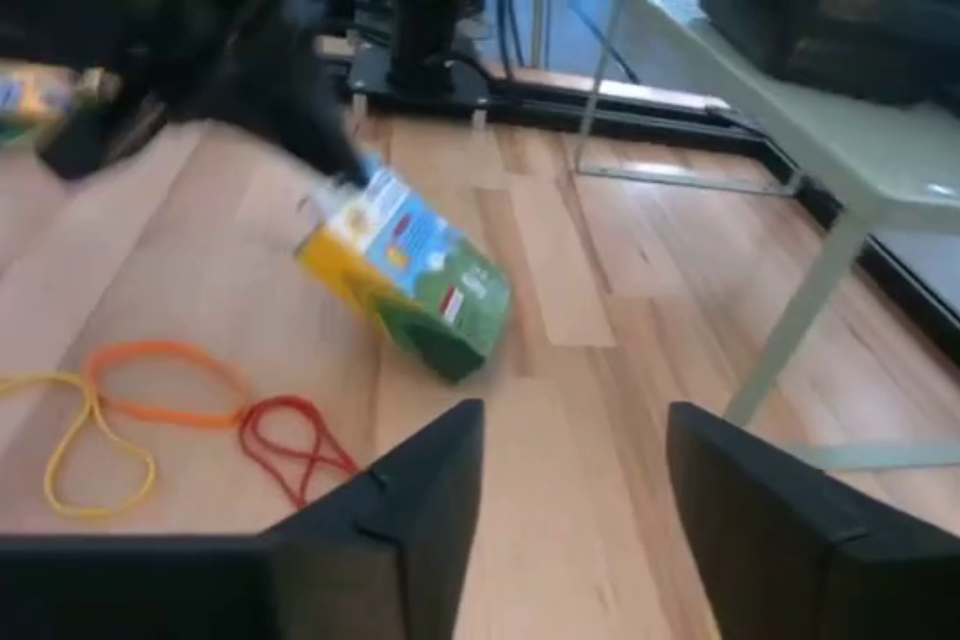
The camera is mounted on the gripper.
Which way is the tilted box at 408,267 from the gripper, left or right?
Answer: left
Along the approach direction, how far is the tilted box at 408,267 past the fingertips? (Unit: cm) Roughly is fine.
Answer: 17
